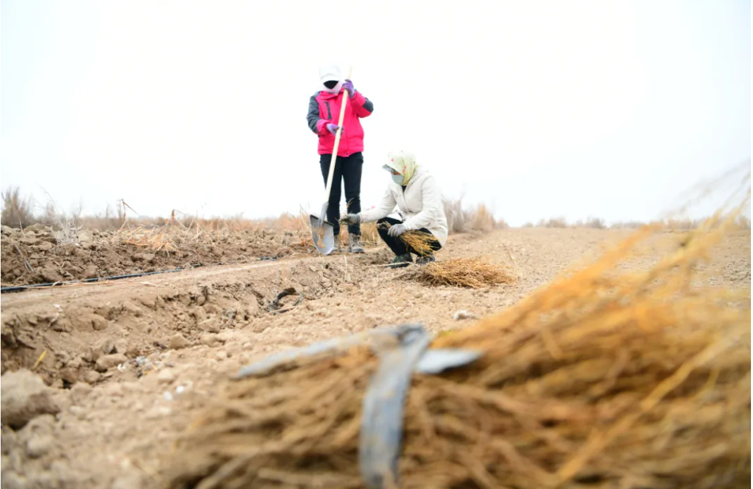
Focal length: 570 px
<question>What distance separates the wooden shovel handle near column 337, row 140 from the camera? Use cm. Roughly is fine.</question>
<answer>Somewhere near 494 centimetres.</answer>
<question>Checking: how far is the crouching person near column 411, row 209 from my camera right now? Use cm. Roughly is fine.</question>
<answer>470 centimetres or so.</answer>
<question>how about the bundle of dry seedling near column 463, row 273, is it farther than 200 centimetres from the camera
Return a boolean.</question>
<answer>true</answer>
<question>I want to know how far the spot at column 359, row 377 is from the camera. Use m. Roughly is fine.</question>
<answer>I'd estimate 1.83 metres.</answer>
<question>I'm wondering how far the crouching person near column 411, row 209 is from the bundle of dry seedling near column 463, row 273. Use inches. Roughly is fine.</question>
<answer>Best guess: 36 inches.</answer>
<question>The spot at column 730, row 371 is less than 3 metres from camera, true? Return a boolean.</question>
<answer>true</answer>
